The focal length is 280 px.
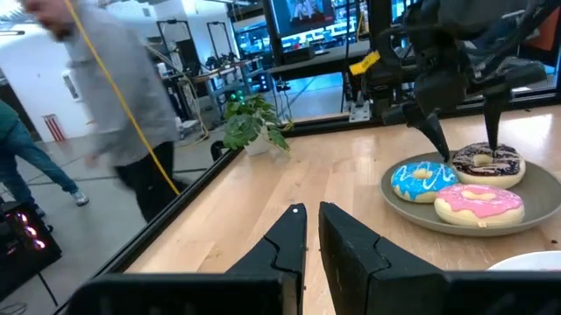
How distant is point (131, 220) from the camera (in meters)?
2.177

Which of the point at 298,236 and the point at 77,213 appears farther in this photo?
the point at 77,213

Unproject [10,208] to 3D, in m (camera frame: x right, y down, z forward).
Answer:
(-1.759, 0.314, 1.818)

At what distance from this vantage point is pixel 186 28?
409.6 cm

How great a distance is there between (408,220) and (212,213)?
0.305m

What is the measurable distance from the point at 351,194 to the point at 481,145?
0.198 m

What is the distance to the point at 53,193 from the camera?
311.5 cm

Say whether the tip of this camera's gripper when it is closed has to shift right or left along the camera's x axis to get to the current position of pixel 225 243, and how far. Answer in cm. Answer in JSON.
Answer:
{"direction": "left", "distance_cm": 8.9}

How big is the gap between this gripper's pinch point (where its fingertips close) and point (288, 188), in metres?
0.396

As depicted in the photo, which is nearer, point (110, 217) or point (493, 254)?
point (493, 254)

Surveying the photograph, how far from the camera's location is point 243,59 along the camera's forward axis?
424.7cm

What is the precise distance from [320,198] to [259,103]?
1.087 feet

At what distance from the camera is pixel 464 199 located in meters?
0.312

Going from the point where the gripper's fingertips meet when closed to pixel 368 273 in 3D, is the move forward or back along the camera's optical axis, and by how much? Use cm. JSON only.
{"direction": "back", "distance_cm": 5.1}

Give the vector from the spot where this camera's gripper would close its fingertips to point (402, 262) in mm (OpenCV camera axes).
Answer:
(16, 3, -49)

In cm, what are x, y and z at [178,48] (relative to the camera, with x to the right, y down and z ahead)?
(-152.4, -163.3, 411.9)

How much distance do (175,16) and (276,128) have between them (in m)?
4.347

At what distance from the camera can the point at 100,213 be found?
7.970 feet

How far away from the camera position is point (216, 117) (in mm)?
4201

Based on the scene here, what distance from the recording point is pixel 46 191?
127.55 inches

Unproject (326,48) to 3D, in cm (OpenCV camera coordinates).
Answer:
(19.2, -49.1, 124.3)

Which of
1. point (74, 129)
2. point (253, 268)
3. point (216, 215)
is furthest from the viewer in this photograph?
point (74, 129)

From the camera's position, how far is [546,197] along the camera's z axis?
31.8 centimetres

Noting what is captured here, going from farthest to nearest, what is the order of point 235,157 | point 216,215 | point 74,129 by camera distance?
point 74,129
point 235,157
point 216,215

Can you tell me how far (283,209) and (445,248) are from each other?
22.5 centimetres

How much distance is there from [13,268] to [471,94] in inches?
100.08

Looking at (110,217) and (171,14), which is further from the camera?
(171,14)
